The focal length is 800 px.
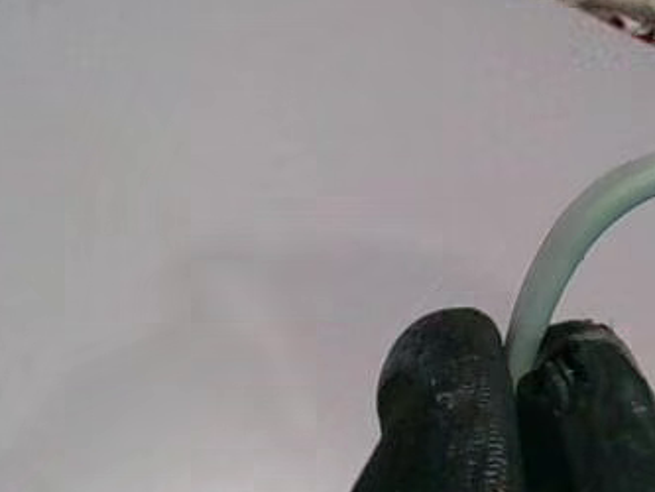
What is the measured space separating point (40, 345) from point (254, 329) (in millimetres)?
43

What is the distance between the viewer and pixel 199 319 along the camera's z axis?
17.9 cm

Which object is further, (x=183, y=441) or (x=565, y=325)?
(x=183, y=441)

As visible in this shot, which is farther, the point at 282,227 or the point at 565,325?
the point at 282,227

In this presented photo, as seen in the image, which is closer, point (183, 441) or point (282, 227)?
point (183, 441)

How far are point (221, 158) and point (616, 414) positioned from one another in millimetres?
168

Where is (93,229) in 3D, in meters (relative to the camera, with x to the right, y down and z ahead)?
(-0.052, -0.003, 0.189)

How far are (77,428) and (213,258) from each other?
0.179ft

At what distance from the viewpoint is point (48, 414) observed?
15.2 cm

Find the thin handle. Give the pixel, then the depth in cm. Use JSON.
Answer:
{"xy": [640, 191], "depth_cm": 9.1}

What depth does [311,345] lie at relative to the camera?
18.2 centimetres

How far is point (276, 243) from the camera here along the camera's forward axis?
0.669ft

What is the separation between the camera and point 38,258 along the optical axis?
0.178m

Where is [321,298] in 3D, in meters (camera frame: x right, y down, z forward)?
(-0.001, 0.013, 0.194)

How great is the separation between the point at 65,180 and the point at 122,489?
8.3cm

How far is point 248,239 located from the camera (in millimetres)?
202

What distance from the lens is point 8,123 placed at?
209 mm

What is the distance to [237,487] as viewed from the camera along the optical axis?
15.2 cm
